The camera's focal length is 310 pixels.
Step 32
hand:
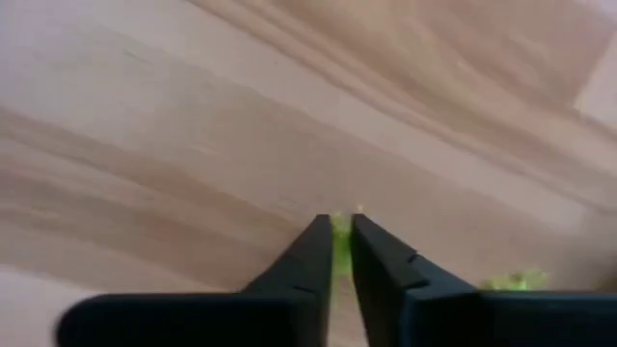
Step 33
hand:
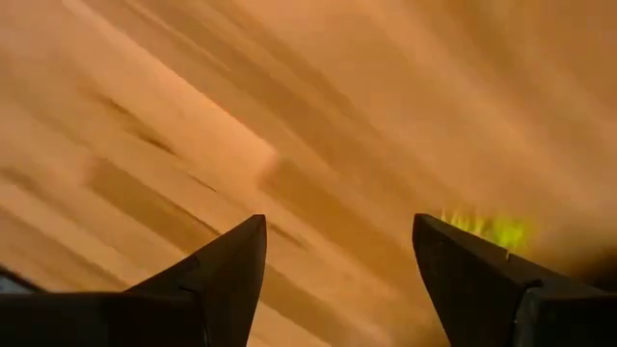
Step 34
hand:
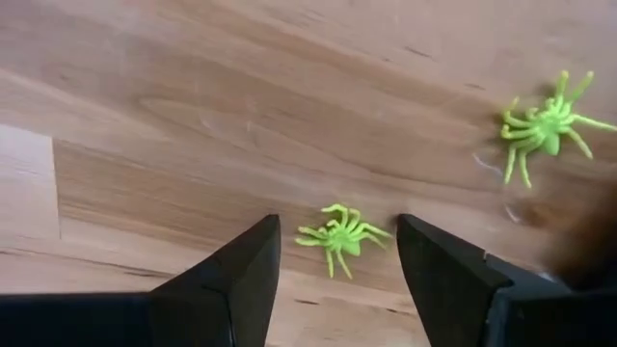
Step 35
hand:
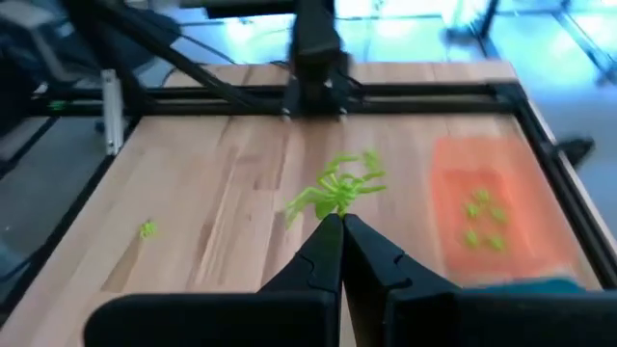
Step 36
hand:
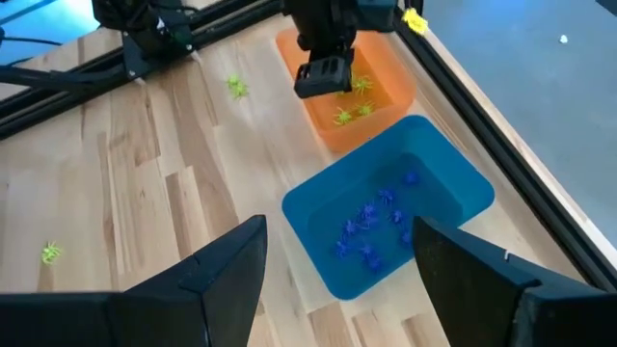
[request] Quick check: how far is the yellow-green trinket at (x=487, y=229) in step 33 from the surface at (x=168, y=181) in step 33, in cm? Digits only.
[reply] 21.0
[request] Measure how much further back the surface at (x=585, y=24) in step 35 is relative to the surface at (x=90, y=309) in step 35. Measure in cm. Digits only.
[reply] 197.7
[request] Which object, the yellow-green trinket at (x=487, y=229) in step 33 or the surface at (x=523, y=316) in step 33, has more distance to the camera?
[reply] yellow-green trinket at (x=487, y=229) in step 33
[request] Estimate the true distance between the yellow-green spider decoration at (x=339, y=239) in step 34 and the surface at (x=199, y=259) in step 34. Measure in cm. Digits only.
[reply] 5.4
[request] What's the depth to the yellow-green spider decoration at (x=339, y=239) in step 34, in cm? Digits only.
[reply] 11.3
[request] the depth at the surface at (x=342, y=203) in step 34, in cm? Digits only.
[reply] 10.5
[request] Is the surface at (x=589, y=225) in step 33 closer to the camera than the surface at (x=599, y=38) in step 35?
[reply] yes
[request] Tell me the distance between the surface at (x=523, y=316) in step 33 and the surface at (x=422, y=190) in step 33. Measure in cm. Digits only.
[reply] 12.7
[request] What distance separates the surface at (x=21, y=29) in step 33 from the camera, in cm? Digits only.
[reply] 18.2
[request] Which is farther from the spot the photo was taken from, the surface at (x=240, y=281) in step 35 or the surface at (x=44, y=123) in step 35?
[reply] surface at (x=44, y=123) in step 35
